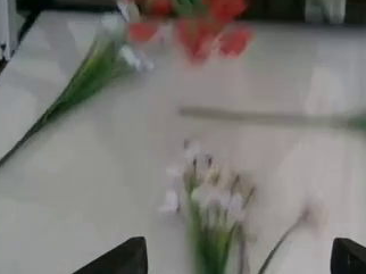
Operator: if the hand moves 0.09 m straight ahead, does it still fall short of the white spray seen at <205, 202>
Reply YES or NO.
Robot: YES
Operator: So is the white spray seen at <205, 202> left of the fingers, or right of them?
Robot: It's left for the white spray seen at <205, 202>.
